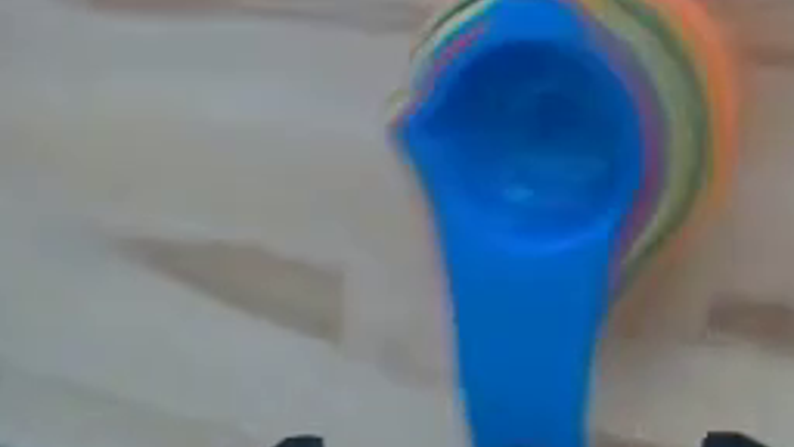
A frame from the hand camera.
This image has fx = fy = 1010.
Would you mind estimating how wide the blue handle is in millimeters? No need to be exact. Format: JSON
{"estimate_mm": 48}
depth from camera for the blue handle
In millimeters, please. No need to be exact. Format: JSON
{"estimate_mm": 245}
